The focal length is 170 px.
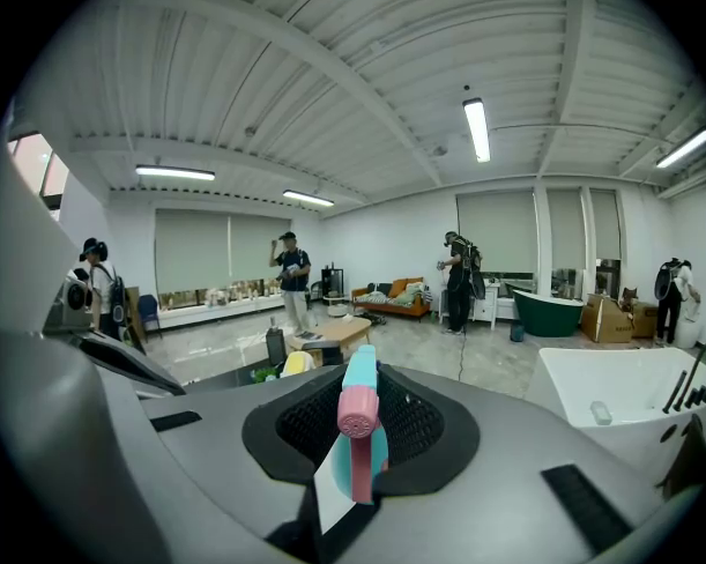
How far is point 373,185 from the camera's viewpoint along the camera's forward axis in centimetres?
354.0

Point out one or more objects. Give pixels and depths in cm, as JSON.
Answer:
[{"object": "bottle", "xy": [361, 417], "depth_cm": 7.0}]

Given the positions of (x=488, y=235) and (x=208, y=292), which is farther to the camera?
(x=208, y=292)

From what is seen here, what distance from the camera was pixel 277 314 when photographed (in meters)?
3.965

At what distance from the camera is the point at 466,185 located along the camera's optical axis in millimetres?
2855

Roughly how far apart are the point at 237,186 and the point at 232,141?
1.600 m

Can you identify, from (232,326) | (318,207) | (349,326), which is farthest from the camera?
(318,207)

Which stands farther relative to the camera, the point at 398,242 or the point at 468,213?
the point at 398,242

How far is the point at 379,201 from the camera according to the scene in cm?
399.7

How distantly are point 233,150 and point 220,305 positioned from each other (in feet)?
10.462

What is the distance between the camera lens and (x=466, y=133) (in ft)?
5.273

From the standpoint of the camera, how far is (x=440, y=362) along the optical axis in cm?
174.1

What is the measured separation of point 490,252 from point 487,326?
4.683 ft

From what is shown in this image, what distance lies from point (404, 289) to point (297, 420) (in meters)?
3.820

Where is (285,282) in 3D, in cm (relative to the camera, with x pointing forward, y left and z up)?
(216.7, 86.0, -0.8)

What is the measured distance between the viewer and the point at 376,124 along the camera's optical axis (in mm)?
1681

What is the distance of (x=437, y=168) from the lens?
2.616 meters

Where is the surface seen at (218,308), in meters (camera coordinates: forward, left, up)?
(3.459, 3.079, -0.592)
